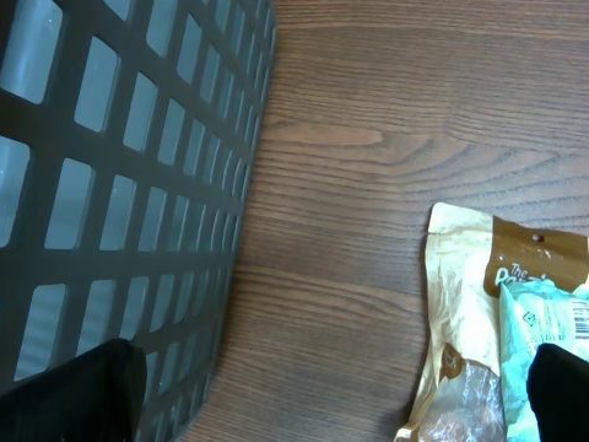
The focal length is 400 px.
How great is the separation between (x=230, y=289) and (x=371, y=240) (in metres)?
0.117

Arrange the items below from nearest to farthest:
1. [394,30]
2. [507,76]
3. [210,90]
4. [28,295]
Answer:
[28,295]
[210,90]
[507,76]
[394,30]

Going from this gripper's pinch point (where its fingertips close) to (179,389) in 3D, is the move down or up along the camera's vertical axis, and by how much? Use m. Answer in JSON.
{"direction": "down", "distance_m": 0.060}

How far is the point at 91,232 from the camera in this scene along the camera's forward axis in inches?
5.10

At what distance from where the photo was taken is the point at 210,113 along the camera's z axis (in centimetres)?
20.3

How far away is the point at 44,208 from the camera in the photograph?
110mm

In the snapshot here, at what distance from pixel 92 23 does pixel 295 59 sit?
0.243m

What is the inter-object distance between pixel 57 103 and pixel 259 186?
0.227 m

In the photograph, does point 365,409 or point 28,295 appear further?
point 365,409

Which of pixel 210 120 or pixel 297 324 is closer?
pixel 210 120

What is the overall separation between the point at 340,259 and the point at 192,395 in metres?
0.139

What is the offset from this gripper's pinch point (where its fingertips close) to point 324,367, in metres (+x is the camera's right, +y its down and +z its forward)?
(0.016, 0.079, 0.211)

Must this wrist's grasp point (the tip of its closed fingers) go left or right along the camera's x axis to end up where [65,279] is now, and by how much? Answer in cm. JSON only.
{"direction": "left", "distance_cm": 7.4}

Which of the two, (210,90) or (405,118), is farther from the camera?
(405,118)

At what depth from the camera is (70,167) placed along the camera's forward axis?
0.380 feet

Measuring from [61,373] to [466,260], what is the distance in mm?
244

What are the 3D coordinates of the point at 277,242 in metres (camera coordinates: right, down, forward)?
(-0.013, 0.017, 0.324)

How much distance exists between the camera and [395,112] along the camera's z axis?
0.312 metres

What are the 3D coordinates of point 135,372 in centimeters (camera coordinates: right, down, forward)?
(-3.9, 3.7, 10.1)

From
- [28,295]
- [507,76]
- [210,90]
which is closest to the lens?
[28,295]

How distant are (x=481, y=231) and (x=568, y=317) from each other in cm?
7.6

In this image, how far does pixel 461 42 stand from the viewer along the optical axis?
305 millimetres

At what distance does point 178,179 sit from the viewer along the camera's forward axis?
0.598 ft

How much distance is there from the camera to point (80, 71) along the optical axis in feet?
0.371

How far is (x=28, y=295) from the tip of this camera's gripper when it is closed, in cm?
7.9

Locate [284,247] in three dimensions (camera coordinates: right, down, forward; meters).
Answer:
(-0.008, 0.021, 0.322)

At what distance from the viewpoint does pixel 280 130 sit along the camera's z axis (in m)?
0.333
